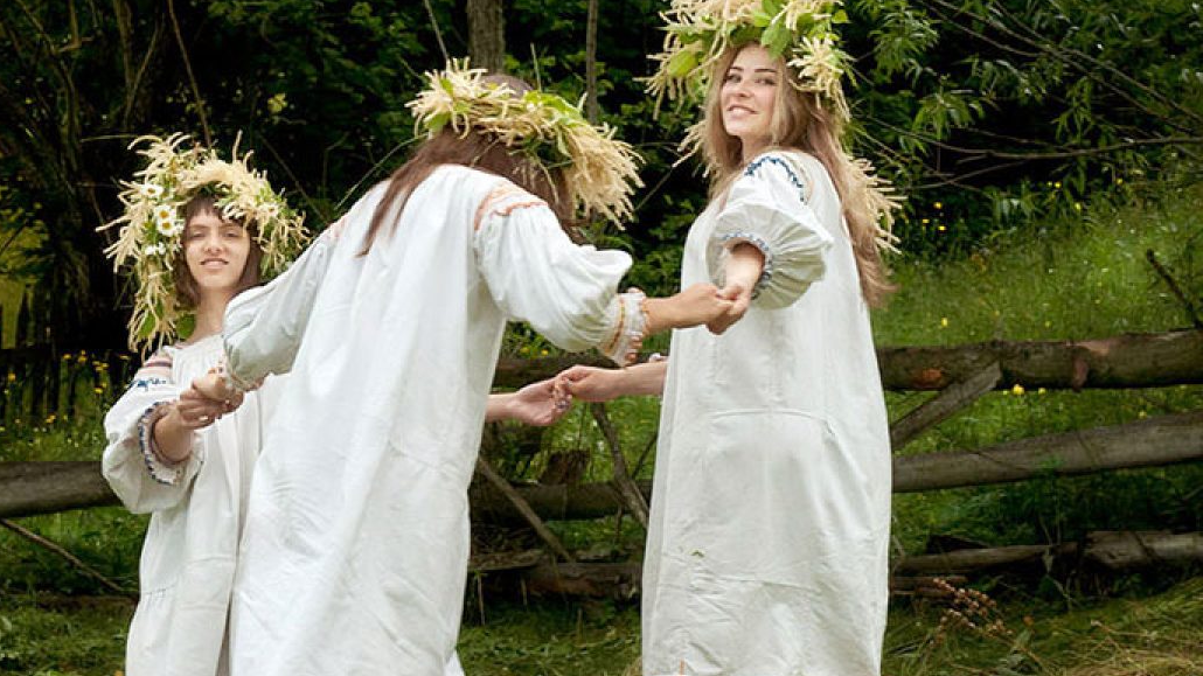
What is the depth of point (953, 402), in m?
7.36
